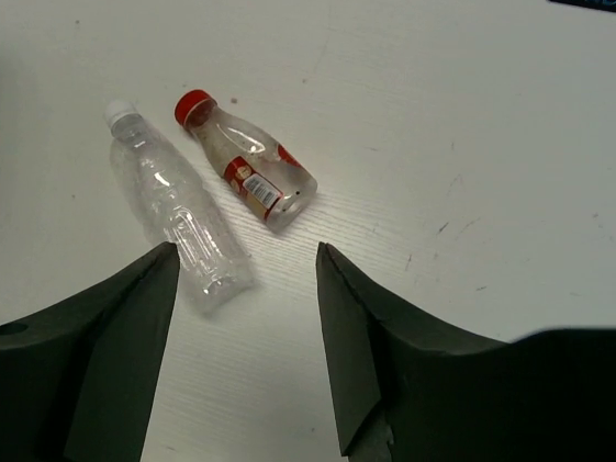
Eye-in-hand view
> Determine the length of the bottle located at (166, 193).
211 mm
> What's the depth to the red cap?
399 mm
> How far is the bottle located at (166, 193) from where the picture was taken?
378 mm
